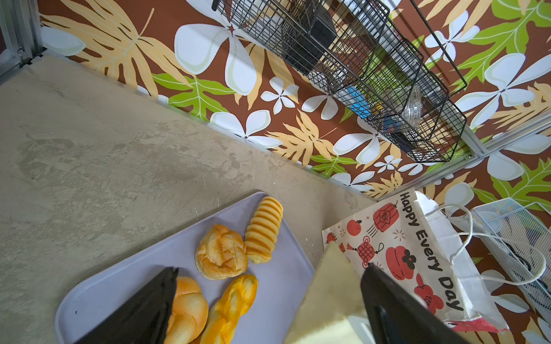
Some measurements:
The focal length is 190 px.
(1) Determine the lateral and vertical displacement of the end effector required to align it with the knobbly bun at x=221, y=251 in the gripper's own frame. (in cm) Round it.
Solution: 9 left, 17 down
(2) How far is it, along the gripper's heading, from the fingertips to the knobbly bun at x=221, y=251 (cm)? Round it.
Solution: 17
